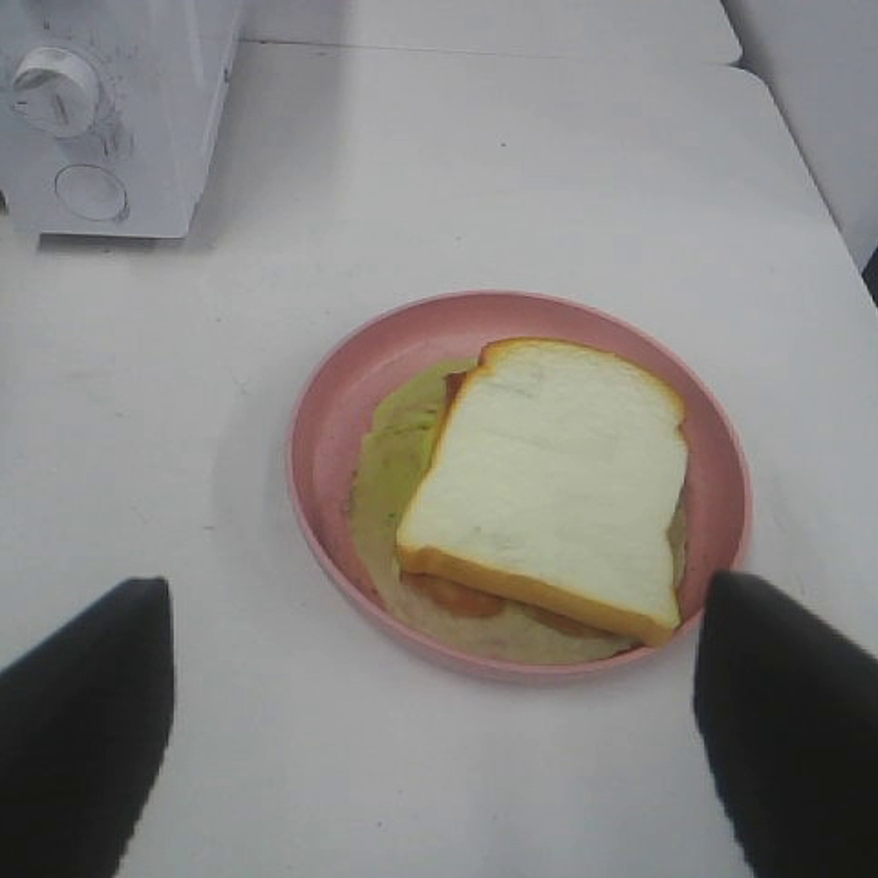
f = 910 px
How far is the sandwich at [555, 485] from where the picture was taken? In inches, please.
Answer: 14.8 in
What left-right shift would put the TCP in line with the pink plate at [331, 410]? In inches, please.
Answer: left by 1.7 in
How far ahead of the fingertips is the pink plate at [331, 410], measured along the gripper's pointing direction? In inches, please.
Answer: 12.2 in
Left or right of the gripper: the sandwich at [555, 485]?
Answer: right
